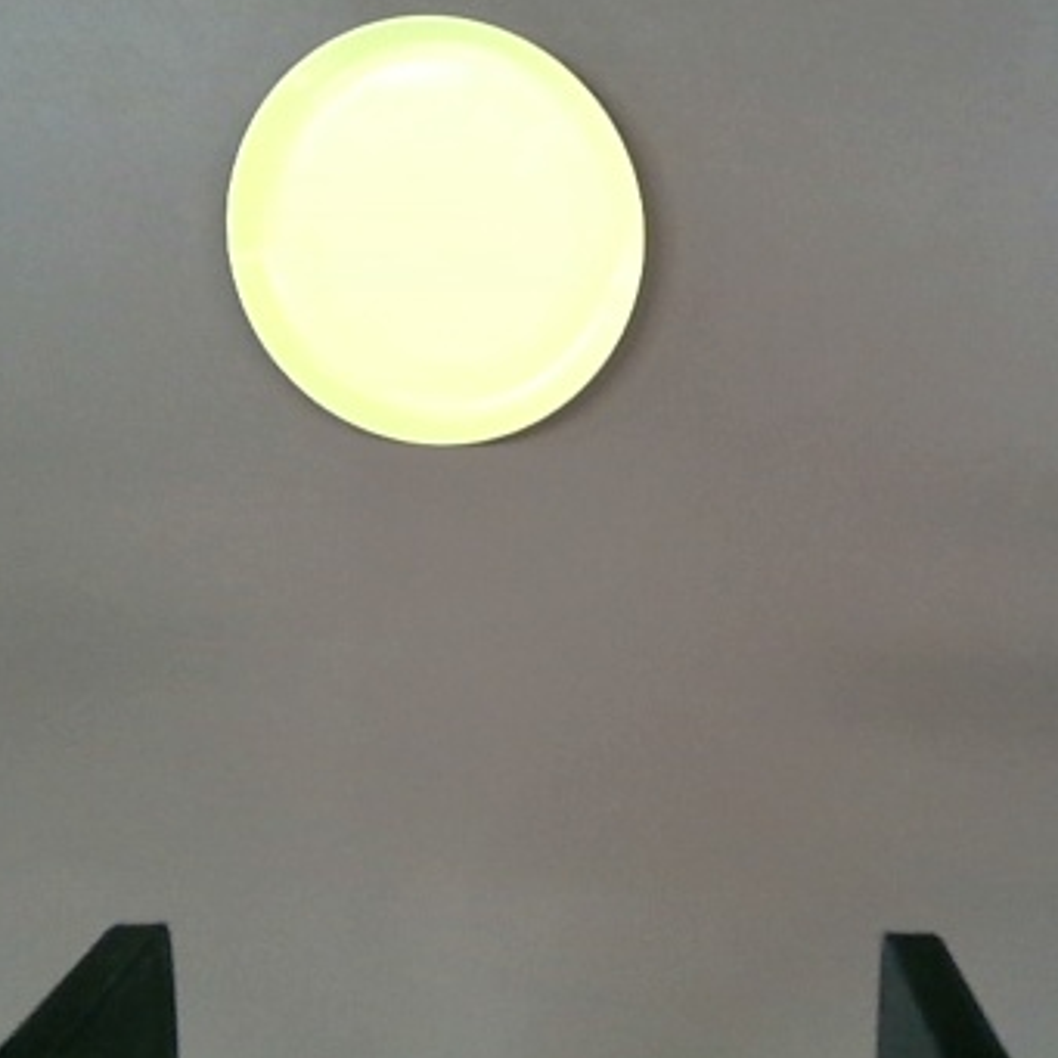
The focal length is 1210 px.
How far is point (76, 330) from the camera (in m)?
0.562
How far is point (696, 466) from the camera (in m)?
0.567
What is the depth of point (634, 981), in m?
0.637
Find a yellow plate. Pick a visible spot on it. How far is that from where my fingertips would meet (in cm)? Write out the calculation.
Where the fingertips would meet: at (540, 963), depth ≈ 16.4 cm
Yellow plate: at (432, 231), depth ≈ 54.1 cm
Ahead = object depth - fingertip depth = 54.1 - 16.4 = 37.7 cm
Right of the fingertips ≈ -7.3 cm
Down from the fingertips ≈ -19.3 cm
Straight-line distance = √(ahead² + right² + down²) = √(37.7² + (-7.3)² + (-19.3)²) = 43.0 cm
